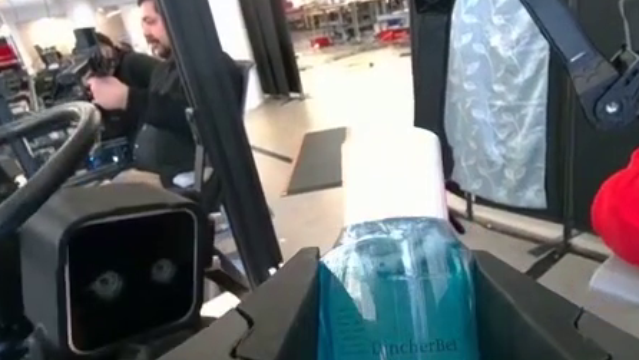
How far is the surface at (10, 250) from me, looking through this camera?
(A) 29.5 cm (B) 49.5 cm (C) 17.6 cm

C

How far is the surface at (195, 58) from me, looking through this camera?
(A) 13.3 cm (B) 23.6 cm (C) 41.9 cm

C

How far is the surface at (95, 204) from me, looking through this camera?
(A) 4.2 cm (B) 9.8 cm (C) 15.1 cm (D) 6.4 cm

C

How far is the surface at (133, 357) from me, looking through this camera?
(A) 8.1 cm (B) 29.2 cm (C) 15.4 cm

C

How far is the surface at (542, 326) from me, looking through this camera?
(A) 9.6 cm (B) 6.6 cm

B

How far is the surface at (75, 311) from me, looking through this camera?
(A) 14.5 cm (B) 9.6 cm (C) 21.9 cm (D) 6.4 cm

A

